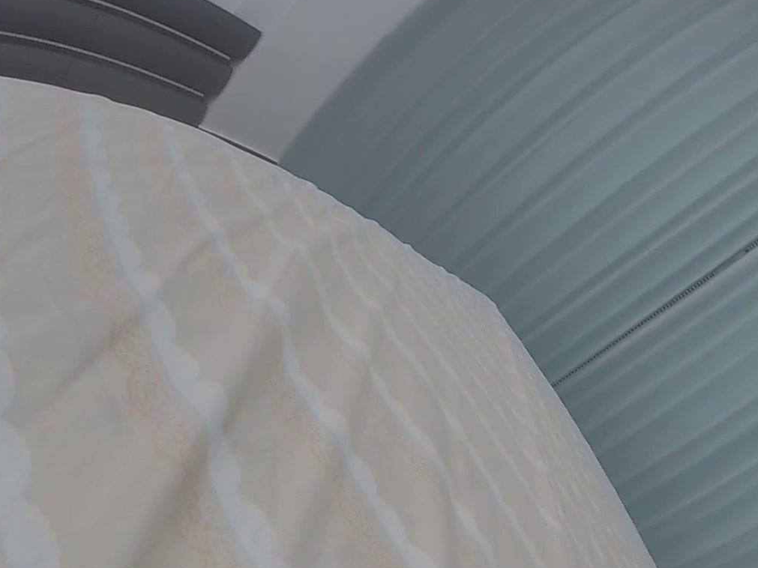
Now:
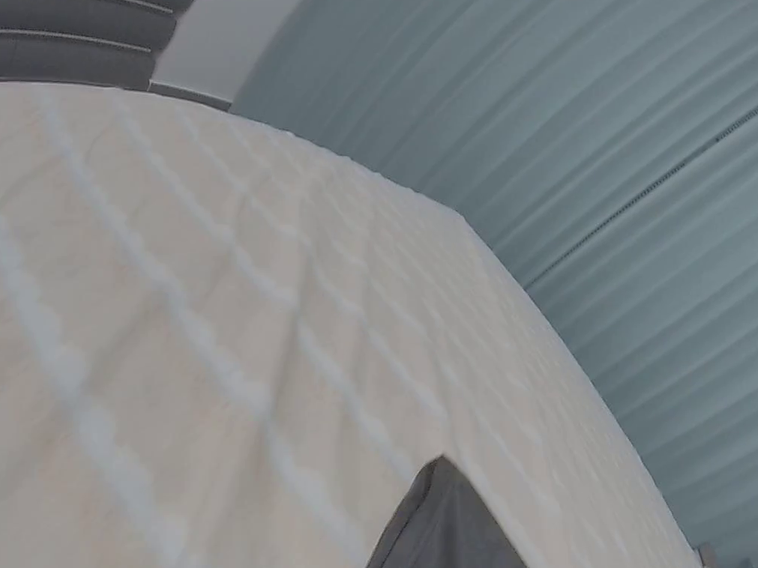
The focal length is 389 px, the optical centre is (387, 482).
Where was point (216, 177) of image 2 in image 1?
[176, 210]
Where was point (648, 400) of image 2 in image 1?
[672, 514]
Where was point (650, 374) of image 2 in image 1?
[676, 487]
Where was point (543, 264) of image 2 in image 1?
[572, 363]
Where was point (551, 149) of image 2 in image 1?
[590, 242]
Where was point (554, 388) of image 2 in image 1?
[585, 515]
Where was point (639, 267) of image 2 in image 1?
[673, 373]
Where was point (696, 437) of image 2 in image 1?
[719, 556]
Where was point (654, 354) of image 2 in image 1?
[682, 466]
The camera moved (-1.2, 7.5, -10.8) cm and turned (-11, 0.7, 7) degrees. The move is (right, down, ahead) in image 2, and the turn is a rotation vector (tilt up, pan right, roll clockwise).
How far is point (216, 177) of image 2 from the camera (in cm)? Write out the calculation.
Match in image 1: (176, 210)
Lens distortion: too large to triangulate
Estimated depth: about 27.4 cm
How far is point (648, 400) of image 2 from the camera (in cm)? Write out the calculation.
Match in image 1: (672, 514)
Lens distortion: too large to triangulate
Estimated depth: about 124.8 cm
